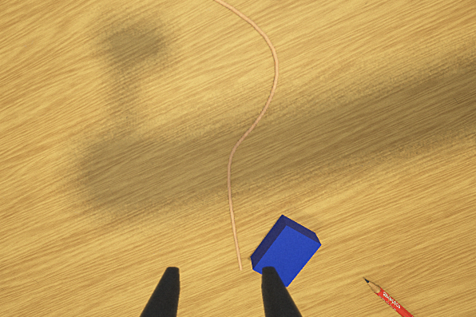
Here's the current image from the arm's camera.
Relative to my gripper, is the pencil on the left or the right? From what I can see, right.
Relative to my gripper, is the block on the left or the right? From what I can see, right.
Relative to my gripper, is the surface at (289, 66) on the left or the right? From what I can see, right.
